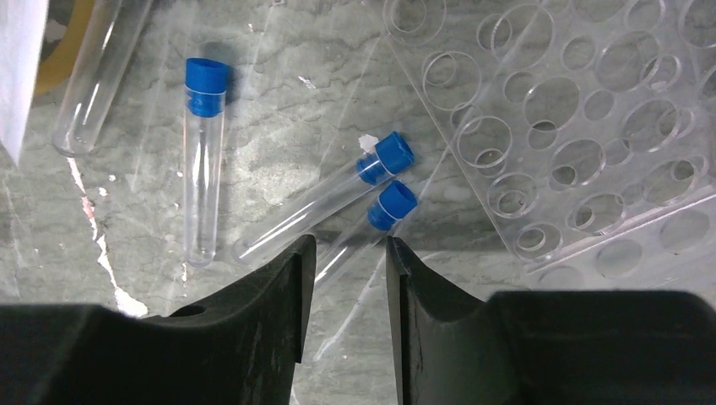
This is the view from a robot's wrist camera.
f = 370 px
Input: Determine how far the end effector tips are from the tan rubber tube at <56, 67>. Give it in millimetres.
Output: 122 mm.
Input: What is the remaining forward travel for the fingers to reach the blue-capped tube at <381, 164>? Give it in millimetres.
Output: 14 mm.
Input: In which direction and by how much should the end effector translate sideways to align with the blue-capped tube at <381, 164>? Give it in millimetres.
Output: Right: 12 mm.
